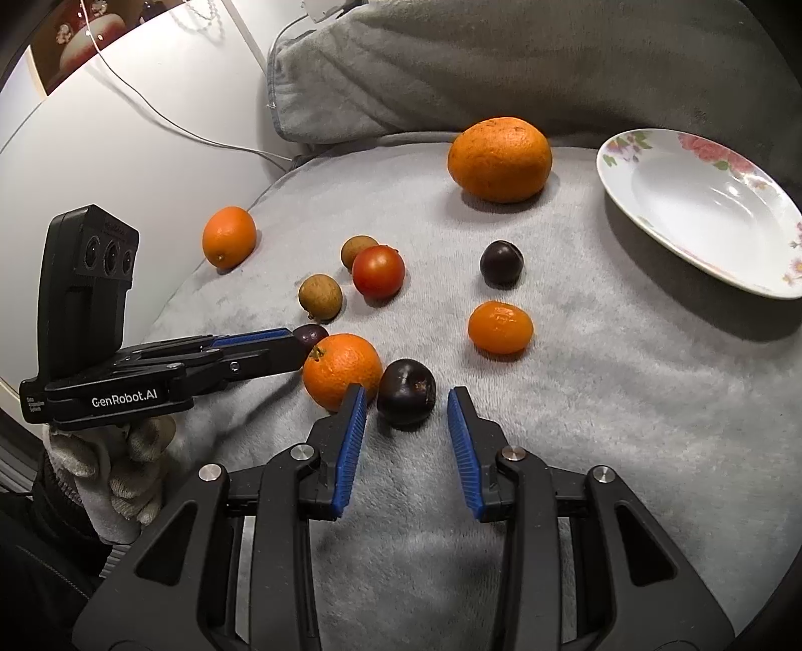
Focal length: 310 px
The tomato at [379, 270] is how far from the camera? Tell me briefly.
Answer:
Looking through the camera, the tomato at [379, 270] is about 17.0 centimetres away.
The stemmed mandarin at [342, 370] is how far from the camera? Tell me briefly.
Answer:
Looking through the camera, the stemmed mandarin at [342, 370] is about 12.7 centimetres away.
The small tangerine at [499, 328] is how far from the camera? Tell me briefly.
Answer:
Looking through the camera, the small tangerine at [499, 328] is about 12.6 centimetres away.
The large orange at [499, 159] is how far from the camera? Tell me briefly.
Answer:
Looking through the camera, the large orange at [499, 159] is about 16.7 centimetres away.
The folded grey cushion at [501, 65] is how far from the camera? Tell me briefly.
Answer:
Looking through the camera, the folded grey cushion at [501, 65] is about 19.2 centimetres away.
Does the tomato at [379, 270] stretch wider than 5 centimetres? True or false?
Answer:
False.
